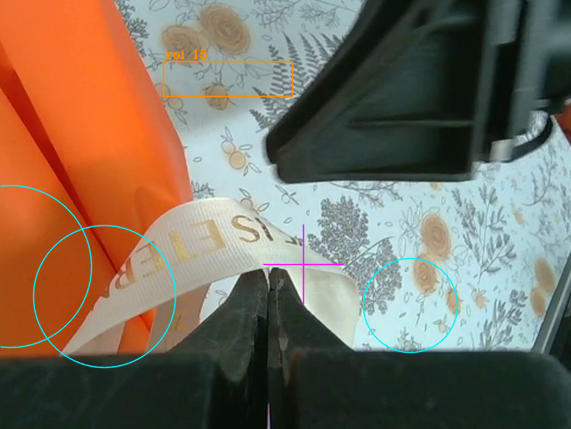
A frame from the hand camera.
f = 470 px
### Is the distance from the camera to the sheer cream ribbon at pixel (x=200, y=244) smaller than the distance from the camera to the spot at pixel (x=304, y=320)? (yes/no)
No.

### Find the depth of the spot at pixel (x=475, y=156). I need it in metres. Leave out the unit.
0.190

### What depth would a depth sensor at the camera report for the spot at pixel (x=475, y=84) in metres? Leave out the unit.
0.178

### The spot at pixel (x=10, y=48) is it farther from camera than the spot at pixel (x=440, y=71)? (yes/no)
No.

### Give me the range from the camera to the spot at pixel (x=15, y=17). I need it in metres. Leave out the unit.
0.149

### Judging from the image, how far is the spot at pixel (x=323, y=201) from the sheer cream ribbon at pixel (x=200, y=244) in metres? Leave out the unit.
0.204

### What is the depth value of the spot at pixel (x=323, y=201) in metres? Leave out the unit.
0.330

